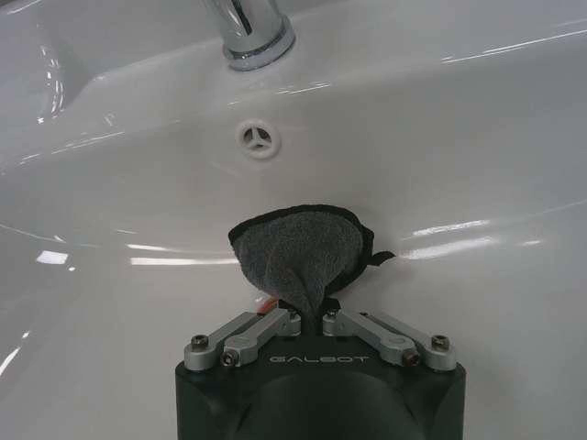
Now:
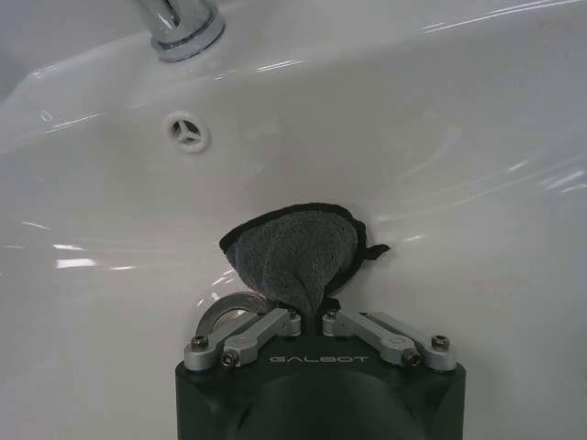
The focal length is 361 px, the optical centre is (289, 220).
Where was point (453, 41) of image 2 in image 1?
[537, 60]
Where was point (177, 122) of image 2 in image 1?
[250, 129]
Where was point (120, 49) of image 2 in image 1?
[187, 56]
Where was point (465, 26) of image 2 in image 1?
[551, 45]
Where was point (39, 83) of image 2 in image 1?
[105, 88]
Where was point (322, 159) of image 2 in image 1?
[387, 169]
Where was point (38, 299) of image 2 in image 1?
[92, 295]
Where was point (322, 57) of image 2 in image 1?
[401, 71]
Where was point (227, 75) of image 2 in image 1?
[302, 86]
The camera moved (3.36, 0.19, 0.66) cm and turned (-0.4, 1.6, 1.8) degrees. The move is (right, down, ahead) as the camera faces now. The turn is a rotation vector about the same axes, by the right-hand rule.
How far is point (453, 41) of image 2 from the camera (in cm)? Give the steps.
Same point in image 1: (537, 60)
Lens distortion: small
With the camera's turn undone = (537, 60) rotated by (0.4, -1.6, -1.8) degrees = (518, 52)
Disparity in x = 518 - 453 = 65 px
Pixels from centre = 518 - 289 = 229 px
Depth = (focal length * move right - pixels from centre * move ahead) / disparity = (361 * 3.36 - 229 * 0.66) / 65 = (1212.96 - 151.14) / 65 = 1061.82 / 65 = 16.3 cm
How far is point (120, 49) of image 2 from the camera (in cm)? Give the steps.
Same point in image 1: (187, 56)
Lens distortion: small
With the camera's turn undone = (187, 56) rotated by (0.4, -1.6, -1.8) degrees = (170, 55)
Disparity in x = 170 - 120 = 50 px
Pixels from centre = 170 - 289 = -119 px
Depth = (focal length * move right - pixels from centre * move ahead) / disparity = (361 * 3.36 - (-119) * 0.66) / 50 = (1212.96 - (-78.54)) / 50 = 1291.5 / 50 = 25.8 cm
